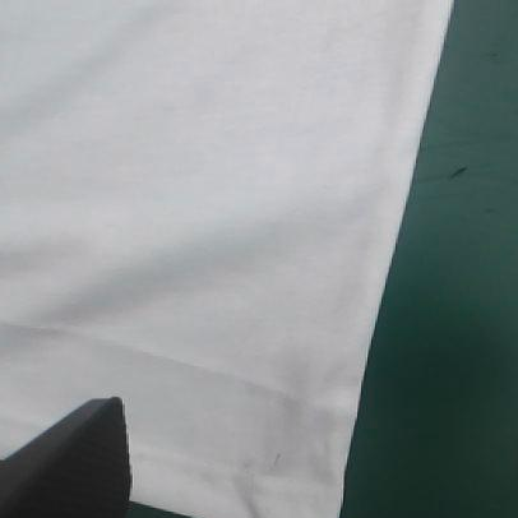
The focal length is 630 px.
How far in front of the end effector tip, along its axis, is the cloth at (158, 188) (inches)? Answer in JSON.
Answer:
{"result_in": 5.3}
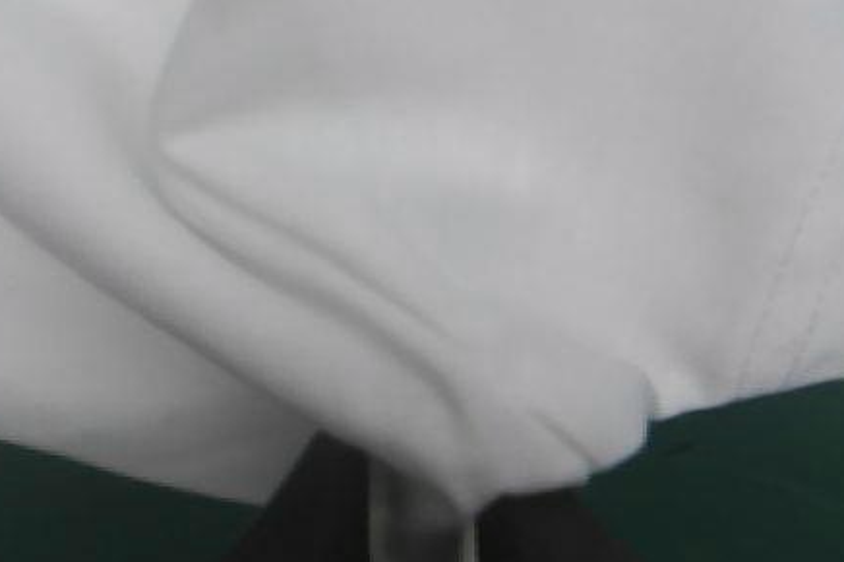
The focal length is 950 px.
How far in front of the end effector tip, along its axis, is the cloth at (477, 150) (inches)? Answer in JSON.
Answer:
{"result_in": 0.3}
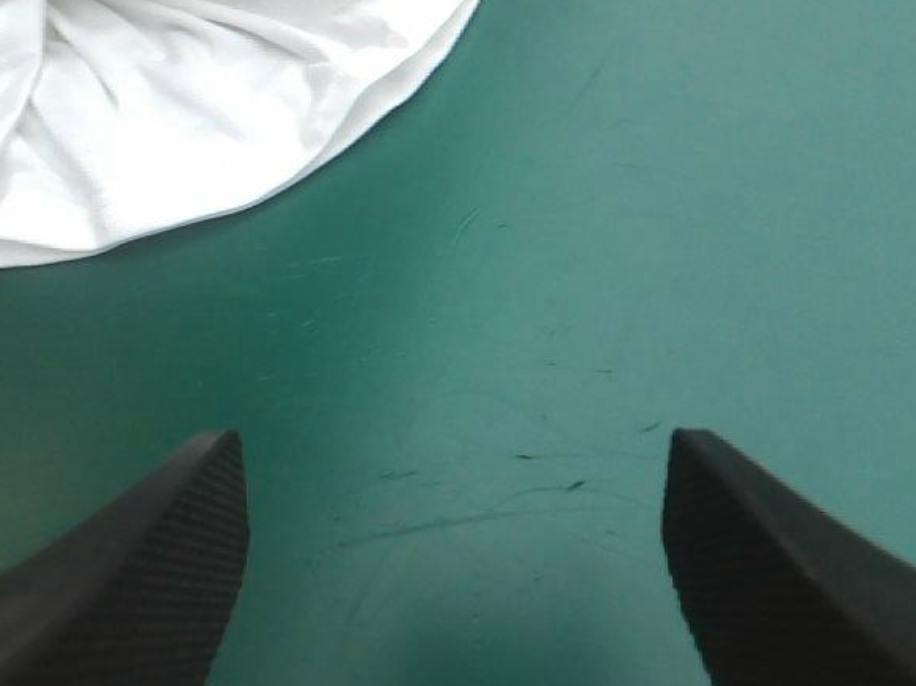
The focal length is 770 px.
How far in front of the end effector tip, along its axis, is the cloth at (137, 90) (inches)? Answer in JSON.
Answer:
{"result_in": 9.2}
